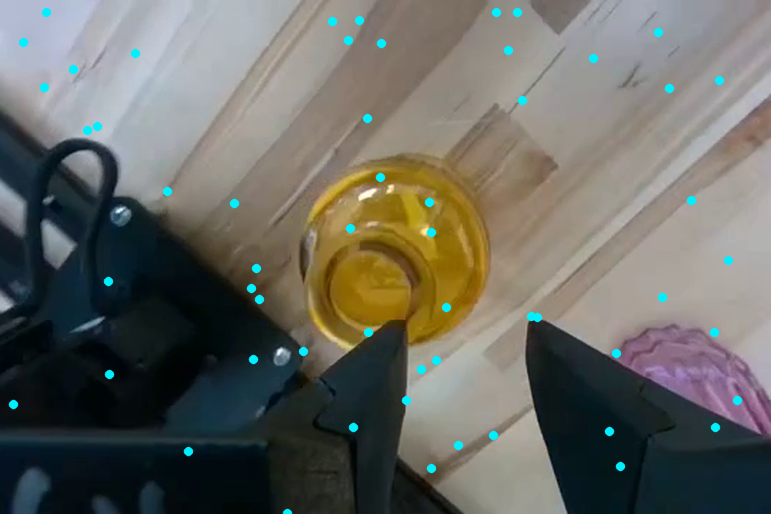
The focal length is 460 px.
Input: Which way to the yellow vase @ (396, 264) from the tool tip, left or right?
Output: left
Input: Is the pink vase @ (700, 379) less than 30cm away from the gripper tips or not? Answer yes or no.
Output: yes
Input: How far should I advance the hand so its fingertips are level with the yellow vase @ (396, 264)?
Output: approx. 4.3cm
